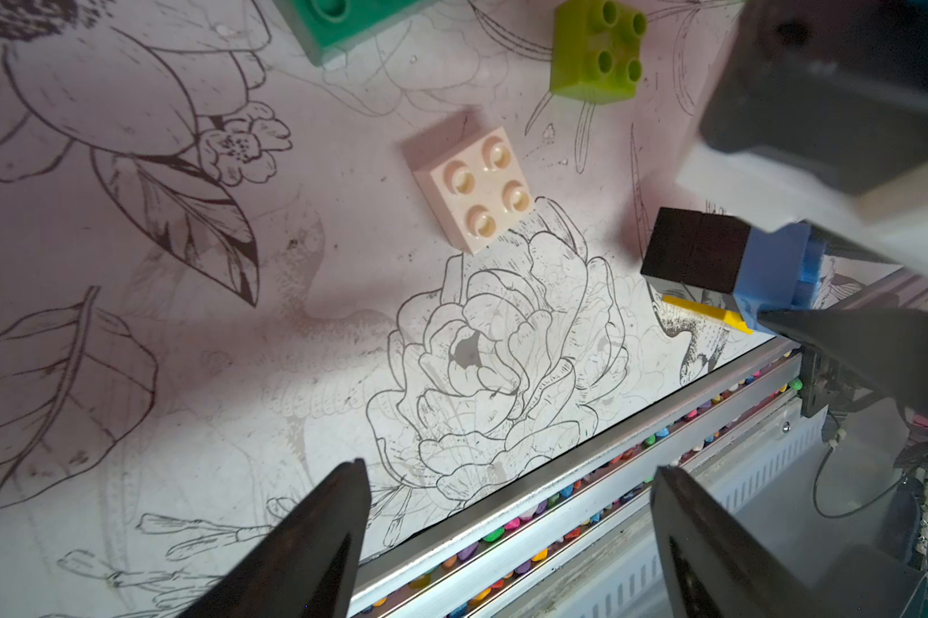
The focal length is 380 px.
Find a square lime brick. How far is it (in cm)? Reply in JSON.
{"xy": [597, 27], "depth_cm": 14.4}
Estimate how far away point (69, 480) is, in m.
0.11
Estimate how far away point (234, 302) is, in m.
0.12
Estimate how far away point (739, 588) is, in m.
0.07
